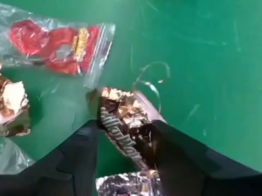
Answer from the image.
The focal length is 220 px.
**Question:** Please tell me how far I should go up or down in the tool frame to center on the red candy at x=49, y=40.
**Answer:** Target offset 0.043 m up.

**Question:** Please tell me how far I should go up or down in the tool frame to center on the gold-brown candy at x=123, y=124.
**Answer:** Target offset 0.008 m up.

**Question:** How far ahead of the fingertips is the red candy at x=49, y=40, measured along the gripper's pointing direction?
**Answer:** Roughly 0.024 m ahead of the tips.

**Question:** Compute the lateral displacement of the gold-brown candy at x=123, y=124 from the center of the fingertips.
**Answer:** Roughly 0.004 m to the left.

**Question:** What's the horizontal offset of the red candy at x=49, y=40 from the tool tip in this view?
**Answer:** Maybe 0.043 m to the left.

